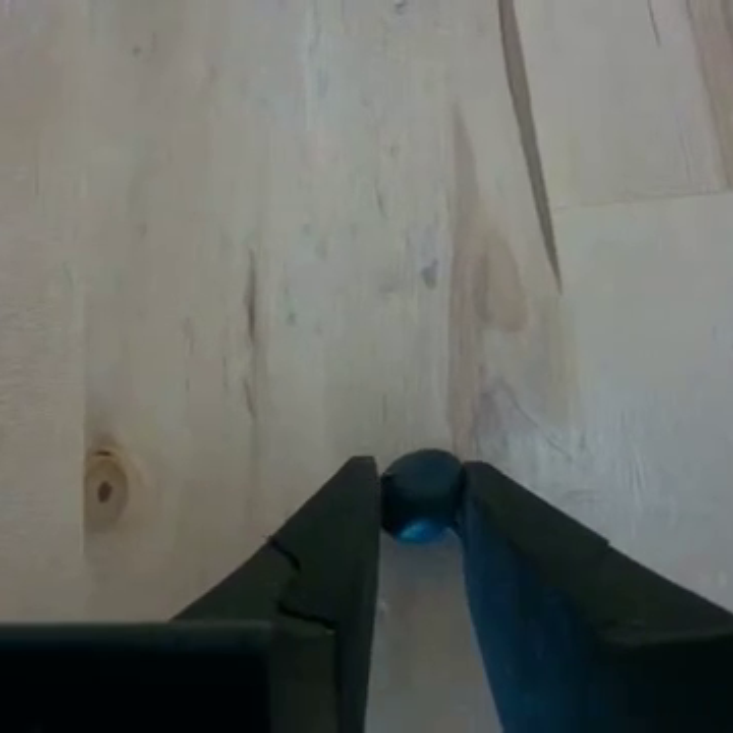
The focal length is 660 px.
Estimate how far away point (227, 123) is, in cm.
12.9
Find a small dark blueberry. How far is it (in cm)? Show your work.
Position in the image: (418, 495)
Endpoints: (423, 450), (423, 542)
Size in pixels = 542 - 450 = 92 px
True size ≈ 1.5 cm
Distance = focal length · true size / size in pixels = 660 · 1.5 / 92 = 10.8 cm
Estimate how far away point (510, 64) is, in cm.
12.8
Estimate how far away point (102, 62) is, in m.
0.134
